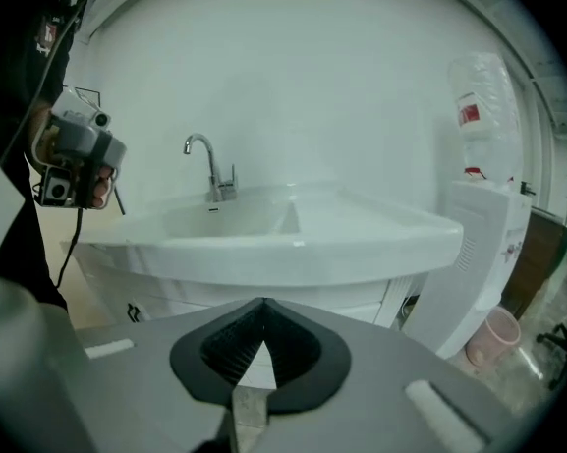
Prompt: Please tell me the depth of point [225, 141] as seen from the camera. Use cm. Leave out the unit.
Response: 56.6

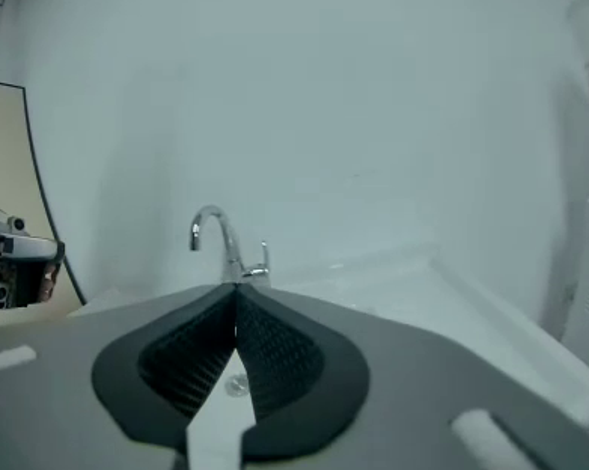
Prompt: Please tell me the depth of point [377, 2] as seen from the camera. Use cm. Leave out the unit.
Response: 41.3

